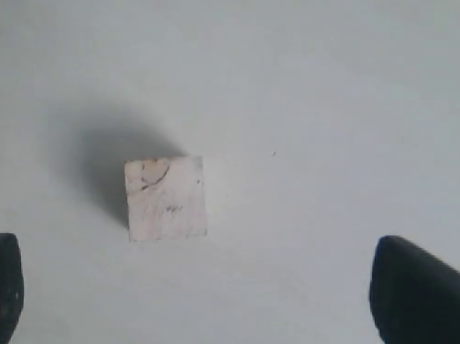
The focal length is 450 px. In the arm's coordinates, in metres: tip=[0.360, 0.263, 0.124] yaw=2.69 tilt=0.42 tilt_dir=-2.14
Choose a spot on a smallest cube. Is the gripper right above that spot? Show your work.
Smallest cube: at (167, 197)
Going straight down, the gripper lands at: (179, 217)
Gap right in the picture ≈ -0.007 m
Gap up in the picture ≈ 0.009 m
Picture right, in the arm's axes = (cos(yaw), sin(yaw)) = (cos(2.69), sin(2.69)) = (-0.900, 0.436)
Picture up, in the arm's axes = (-sin(yaw), cos(yaw)) = (-0.436, -0.900)
Move = gap right × picture right + gap up × picture up = -0.007 × (-0.900, 0.436) + 0.009 × (-0.436, -0.900) = (0.002, -0.011) m
Target = tip + move = (0.360, 0.263) + (0.002, -0.011) = (0.362, 0.252) m
Length of the move = √(0.002² + (-0.011)²) = 0.011 m
Lined up (within 0.02 m)? 0.011 < 0.02, so yes
